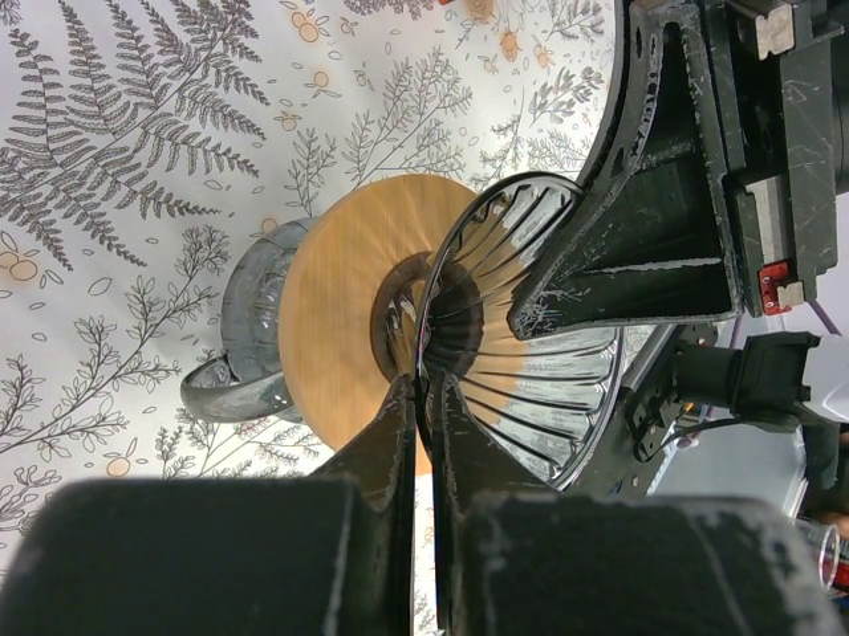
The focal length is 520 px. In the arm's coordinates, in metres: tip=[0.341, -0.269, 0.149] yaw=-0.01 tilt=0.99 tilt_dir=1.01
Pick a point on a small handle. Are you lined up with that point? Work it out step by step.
Small handle: pixel (214, 396)
Spot straight below the gripper: (348, 368)
Offset right in the picture ≈ -0.020 m
Offset up in the picture ≈ -0.024 m
Picture right, in the arm's axes = (cos(yaw), sin(yaw)) = (cos(-0.01), sin(-0.01)) = (1.000, -0.010)
Picture up, in the arm's axes = (-sin(yaw), cos(yaw)) = (0.010, 1.000)
Move = offset right · picture right + offset up · picture up = -0.020 · (1.000, -0.010) + (-0.024) · (0.010, 1.000) = (-0.020, -0.024) m
New position = tip + move = (0.341, -0.269) + (-0.020, -0.024) = (0.321, -0.293) m
Distance to move = √((-0.020)² + (-0.024)²) = 0.031 m
Lined up (within 0.02 m)? 0.031 ≥ 0.02, so no
